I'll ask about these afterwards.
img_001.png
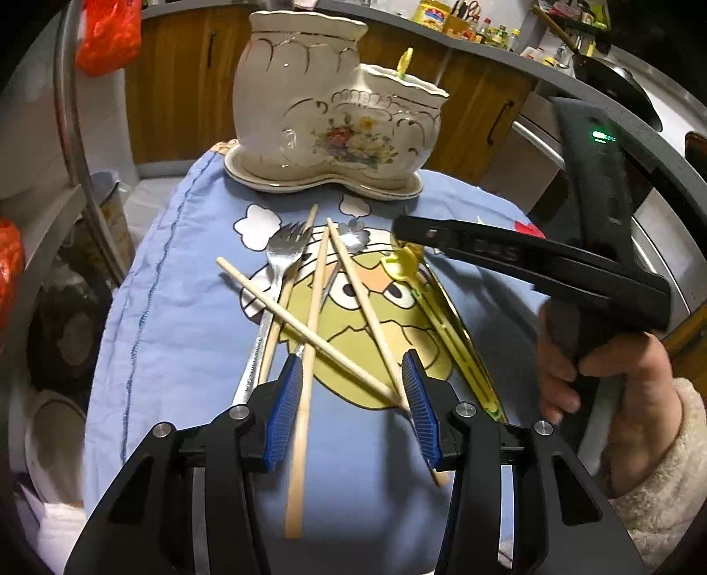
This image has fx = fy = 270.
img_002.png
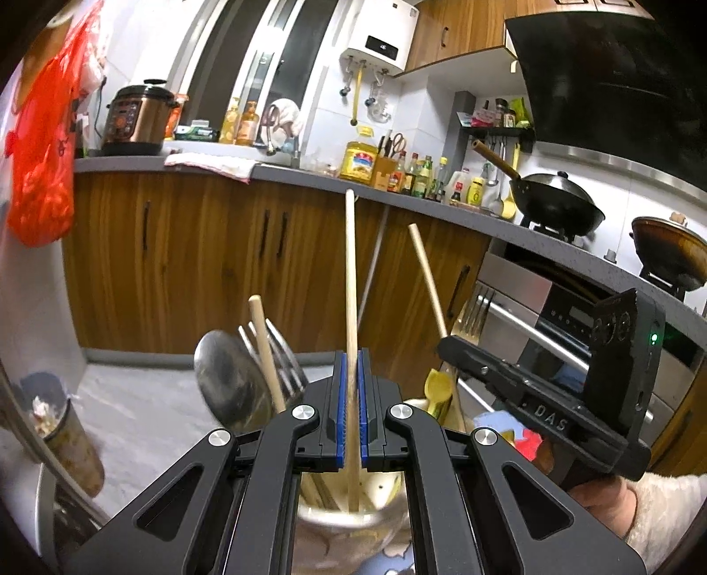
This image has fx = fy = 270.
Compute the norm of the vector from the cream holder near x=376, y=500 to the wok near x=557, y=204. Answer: 0.821 meters.
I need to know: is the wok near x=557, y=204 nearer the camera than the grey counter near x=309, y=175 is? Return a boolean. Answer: True
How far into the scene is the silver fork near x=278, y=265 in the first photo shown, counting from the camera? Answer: 0.156 meters.
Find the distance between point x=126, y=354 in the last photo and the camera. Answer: 0.757 meters.
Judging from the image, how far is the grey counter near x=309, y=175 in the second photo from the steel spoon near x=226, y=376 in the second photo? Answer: 0.817 meters.
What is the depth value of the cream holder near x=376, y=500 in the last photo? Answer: 0.185 meters.
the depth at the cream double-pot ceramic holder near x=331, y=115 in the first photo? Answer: 0.156 meters.
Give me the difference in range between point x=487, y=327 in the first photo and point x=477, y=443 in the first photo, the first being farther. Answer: 0.130 meters.
